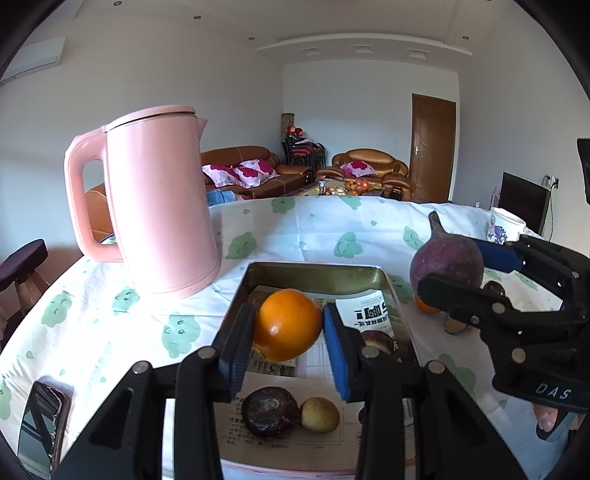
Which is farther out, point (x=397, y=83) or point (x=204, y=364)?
Point (x=397, y=83).
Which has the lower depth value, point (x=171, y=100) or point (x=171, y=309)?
Point (x=171, y=309).
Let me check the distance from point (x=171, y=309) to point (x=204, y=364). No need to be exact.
20 cm.
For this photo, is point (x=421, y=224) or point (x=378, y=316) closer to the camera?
Point (x=378, y=316).
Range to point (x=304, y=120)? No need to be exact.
401 cm.
